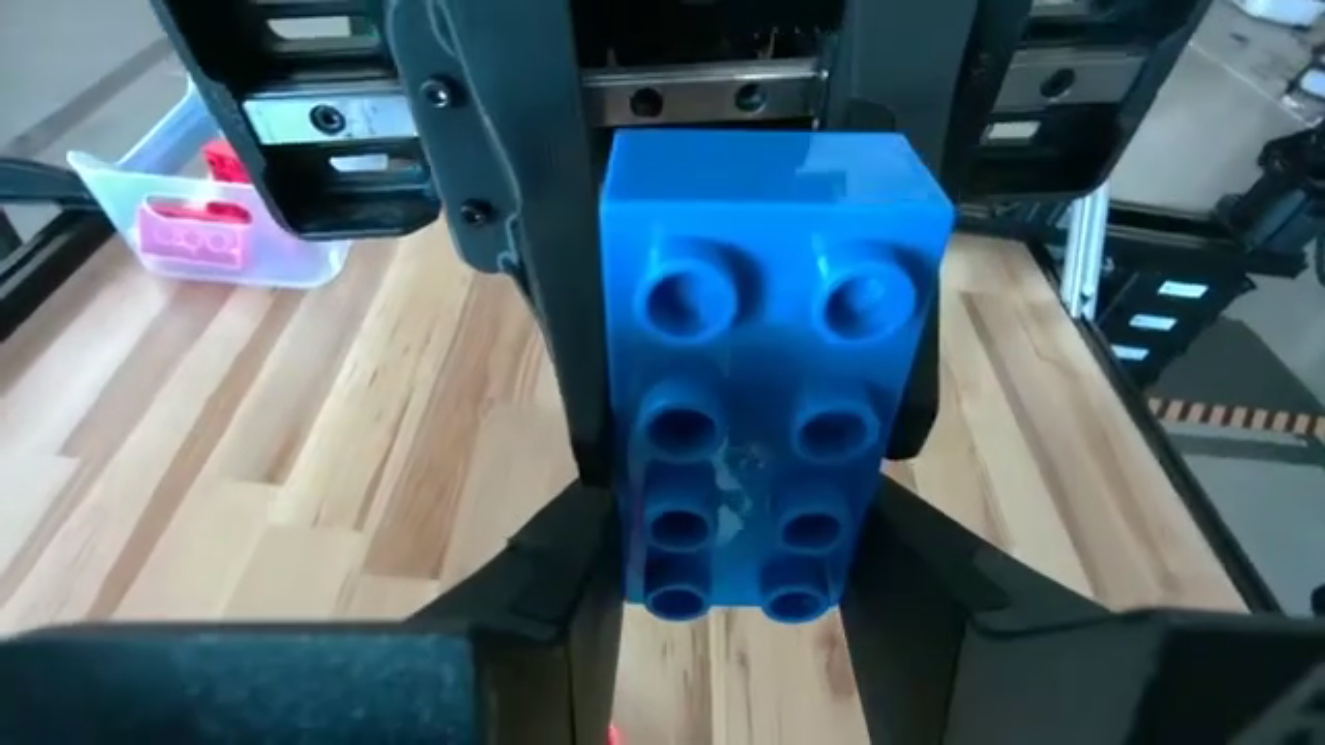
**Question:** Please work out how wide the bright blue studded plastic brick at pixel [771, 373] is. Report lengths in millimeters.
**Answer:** 33 millimeters

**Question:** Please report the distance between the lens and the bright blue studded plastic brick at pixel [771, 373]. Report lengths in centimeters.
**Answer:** 7.4 centimeters

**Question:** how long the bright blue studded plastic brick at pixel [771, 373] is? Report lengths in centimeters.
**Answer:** 6.3 centimeters

